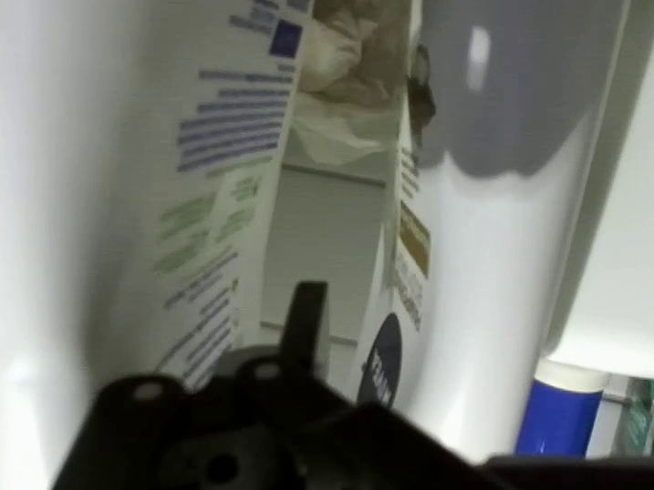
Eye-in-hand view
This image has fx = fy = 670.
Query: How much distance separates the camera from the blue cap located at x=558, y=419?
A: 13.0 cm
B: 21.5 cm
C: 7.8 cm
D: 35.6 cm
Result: B
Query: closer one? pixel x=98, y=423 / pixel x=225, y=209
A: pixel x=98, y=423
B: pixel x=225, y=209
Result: A
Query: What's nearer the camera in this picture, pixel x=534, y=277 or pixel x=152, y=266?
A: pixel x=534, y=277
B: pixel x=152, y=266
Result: B
